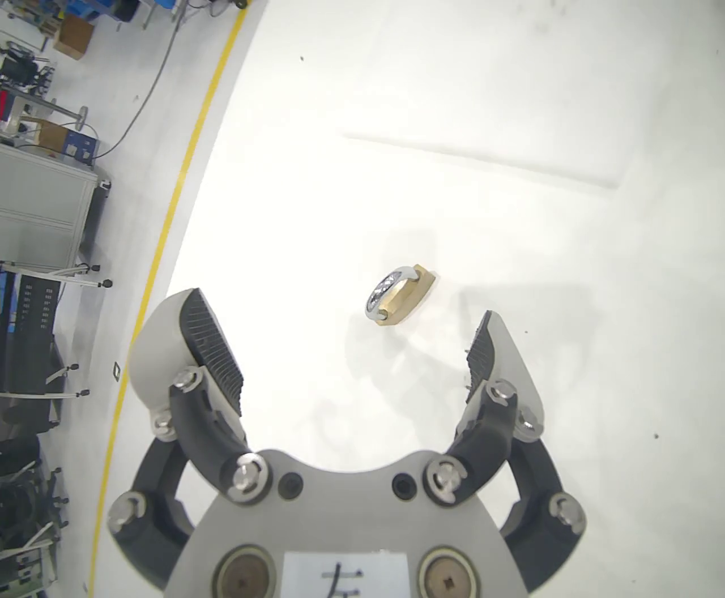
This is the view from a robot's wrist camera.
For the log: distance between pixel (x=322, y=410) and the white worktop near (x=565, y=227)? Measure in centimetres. about 21.5 cm
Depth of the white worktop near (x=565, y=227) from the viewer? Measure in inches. about 6.1 in
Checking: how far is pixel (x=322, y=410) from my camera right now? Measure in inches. about 8.8 in
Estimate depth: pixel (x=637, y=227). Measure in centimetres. about 13.8 cm
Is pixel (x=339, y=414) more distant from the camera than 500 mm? no
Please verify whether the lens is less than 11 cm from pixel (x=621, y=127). no
